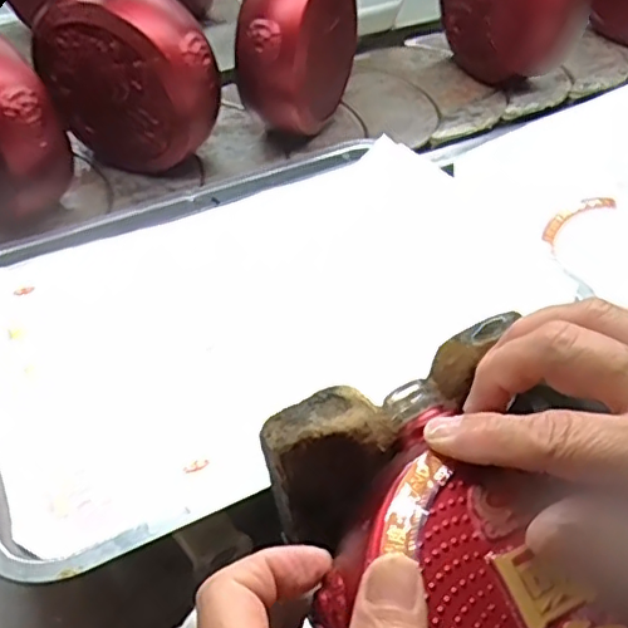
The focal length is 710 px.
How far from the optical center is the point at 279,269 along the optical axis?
19.72 inches

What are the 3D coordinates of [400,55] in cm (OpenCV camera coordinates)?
(8.8, -25.9, 73.3)

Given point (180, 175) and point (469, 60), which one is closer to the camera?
point (180, 175)

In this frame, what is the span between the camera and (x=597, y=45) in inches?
29.79

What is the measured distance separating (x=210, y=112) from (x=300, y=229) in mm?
125

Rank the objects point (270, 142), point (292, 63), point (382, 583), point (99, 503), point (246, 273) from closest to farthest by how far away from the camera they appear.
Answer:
point (382, 583) → point (99, 503) → point (246, 273) → point (292, 63) → point (270, 142)

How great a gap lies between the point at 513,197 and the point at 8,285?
36.9 centimetres

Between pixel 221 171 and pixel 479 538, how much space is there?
0.443 m

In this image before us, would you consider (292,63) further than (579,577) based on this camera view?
Yes

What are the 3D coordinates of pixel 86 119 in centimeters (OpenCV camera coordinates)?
(-17.8, -15.1, 57.8)

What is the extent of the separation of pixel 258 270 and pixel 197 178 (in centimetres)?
14.4

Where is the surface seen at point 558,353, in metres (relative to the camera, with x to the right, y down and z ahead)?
(0.081, 0.013, 0.231)

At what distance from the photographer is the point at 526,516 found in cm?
23.5

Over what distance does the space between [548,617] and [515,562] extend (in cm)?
1.9

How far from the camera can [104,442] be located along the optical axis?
0.373m

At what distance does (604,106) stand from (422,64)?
0.188m

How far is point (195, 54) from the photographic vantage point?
527 millimetres

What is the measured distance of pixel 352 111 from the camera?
2.215ft

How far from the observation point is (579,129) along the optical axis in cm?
60.9

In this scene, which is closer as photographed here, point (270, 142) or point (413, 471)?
point (413, 471)

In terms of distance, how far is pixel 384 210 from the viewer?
1.708 feet

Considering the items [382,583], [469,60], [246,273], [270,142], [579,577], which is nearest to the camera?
[382,583]

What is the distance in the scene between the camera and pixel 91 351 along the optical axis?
0.426 meters
